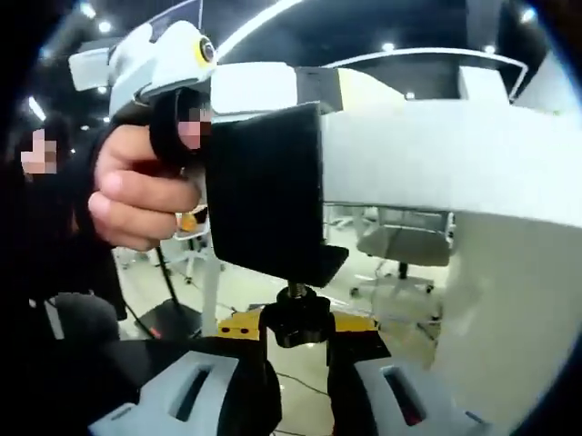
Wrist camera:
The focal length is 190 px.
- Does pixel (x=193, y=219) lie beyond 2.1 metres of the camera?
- nope
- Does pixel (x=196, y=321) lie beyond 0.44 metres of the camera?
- yep
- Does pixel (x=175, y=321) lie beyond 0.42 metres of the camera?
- yep
